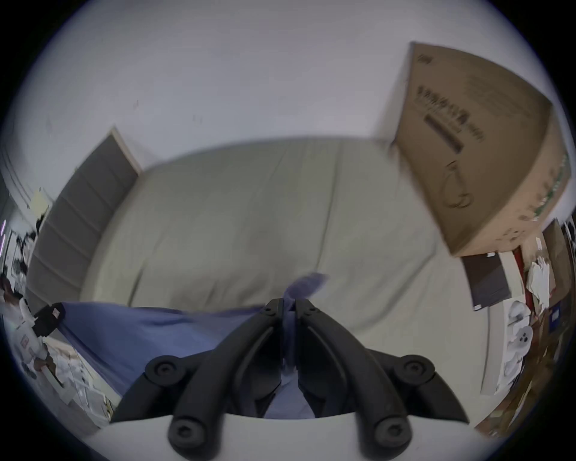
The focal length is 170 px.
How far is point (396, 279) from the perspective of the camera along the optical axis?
324mm

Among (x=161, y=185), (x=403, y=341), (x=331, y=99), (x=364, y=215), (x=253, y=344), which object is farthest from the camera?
(x=161, y=185)

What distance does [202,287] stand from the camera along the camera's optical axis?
0.363 m

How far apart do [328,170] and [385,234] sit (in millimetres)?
284

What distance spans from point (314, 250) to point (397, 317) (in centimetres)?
24.3

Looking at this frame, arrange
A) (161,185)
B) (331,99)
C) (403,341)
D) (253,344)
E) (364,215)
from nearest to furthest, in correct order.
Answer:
(253,344) → (403,341) → (364,215) → (331,99) → (161,185)

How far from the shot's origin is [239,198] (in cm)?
50.7

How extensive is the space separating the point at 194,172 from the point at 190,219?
0.281 m

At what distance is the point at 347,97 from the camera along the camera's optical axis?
1.714 feet

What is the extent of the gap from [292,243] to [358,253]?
6.10 inches

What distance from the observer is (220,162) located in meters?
0.645

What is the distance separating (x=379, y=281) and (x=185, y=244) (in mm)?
512

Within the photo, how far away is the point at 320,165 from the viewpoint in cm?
55.5

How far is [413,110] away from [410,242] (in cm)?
52.7

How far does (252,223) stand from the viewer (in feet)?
1.470

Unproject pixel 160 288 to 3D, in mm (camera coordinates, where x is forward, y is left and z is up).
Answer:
(366, 350, -157)

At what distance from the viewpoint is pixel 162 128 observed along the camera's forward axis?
2.055 feet

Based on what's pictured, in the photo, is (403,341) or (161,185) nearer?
(403,341)

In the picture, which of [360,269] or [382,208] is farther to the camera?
[382,208]

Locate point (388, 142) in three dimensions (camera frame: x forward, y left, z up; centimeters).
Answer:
(63.5, -46.7, 41.3)

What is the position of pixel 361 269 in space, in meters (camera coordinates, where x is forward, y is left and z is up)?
(0.348, -0.162, -0.086)

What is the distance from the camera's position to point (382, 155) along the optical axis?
1.881ft

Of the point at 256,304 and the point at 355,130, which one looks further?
the point at 355,130
